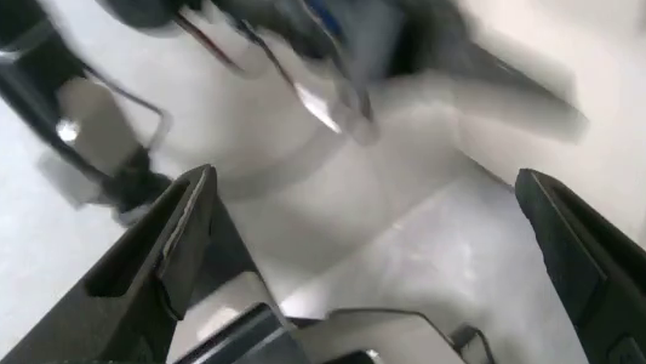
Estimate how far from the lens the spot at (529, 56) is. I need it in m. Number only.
0.564
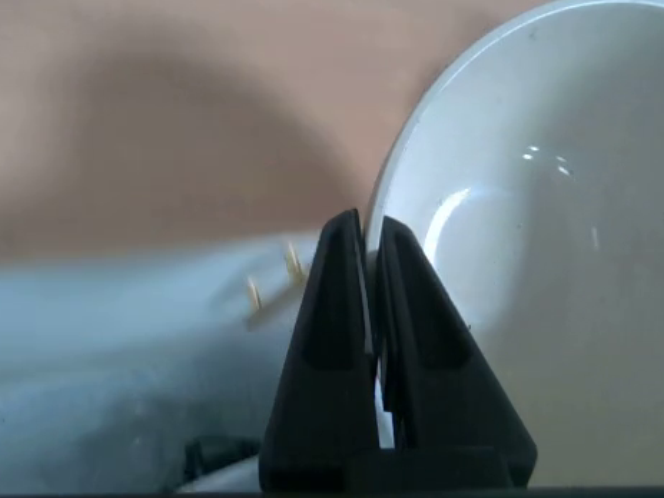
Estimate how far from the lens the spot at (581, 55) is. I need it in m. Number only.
0.133
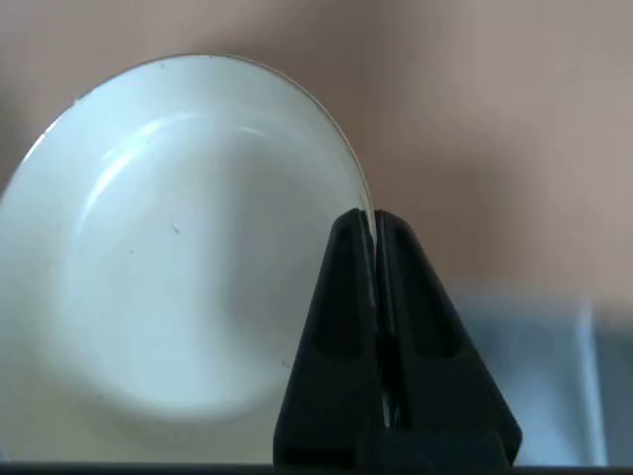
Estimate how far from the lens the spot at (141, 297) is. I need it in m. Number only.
0.172
